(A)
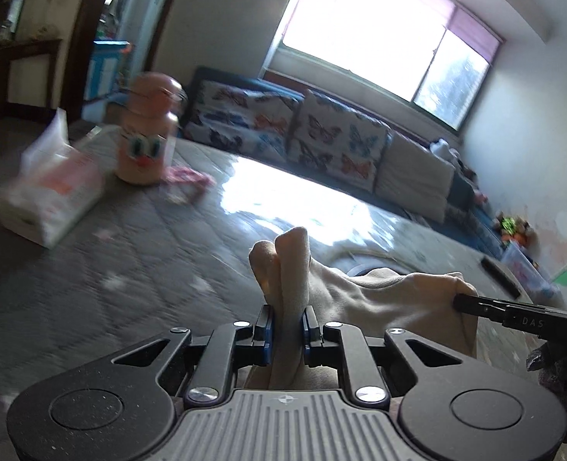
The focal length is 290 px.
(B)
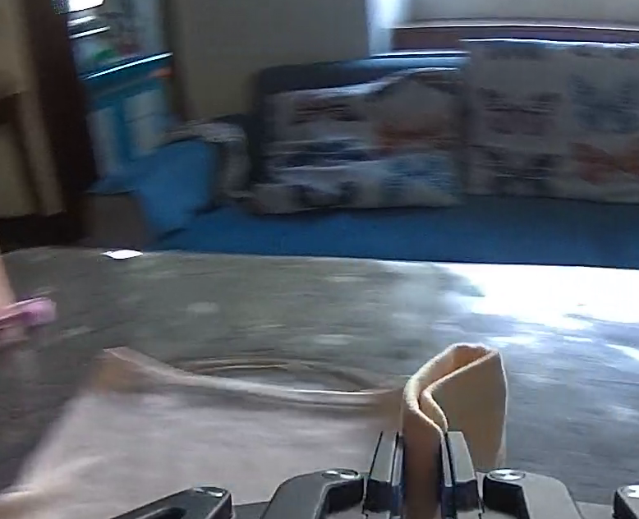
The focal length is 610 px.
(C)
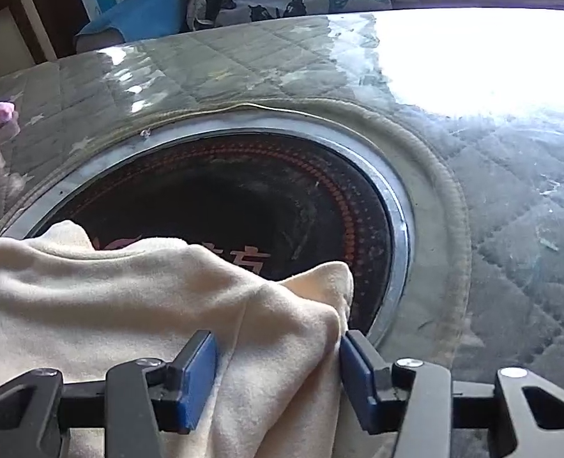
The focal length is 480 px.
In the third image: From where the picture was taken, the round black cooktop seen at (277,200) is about 25.3 centimetres away.
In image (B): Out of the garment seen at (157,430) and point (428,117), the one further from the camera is point (428,117).
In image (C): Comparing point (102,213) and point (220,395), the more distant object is point (102,213).
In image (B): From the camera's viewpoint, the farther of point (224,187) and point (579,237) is point (224,187).
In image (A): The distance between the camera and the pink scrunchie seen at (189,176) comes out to 41.1 centimetres.
